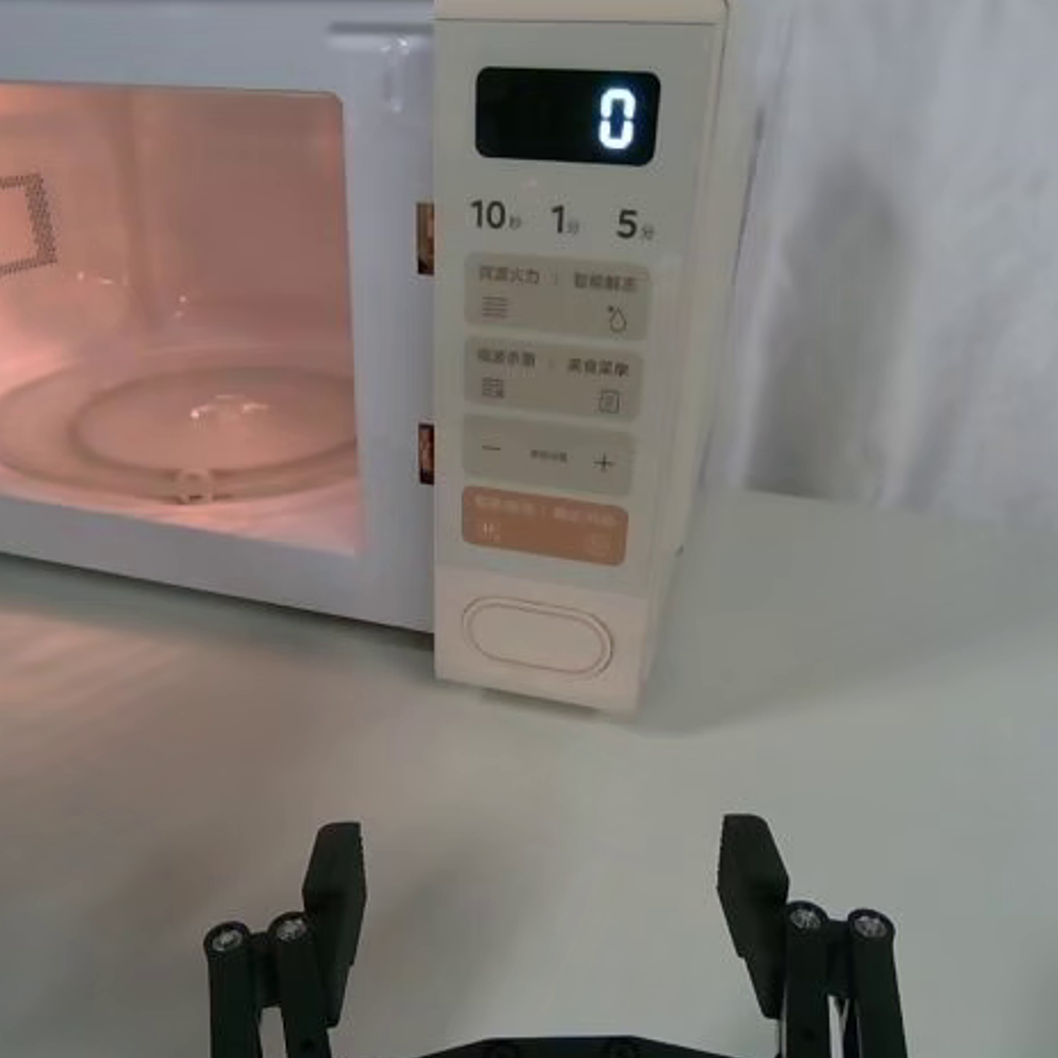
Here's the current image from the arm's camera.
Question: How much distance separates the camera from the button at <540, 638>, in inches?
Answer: approximately 13.4 in

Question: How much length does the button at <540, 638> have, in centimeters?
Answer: approximately 5.7 cm

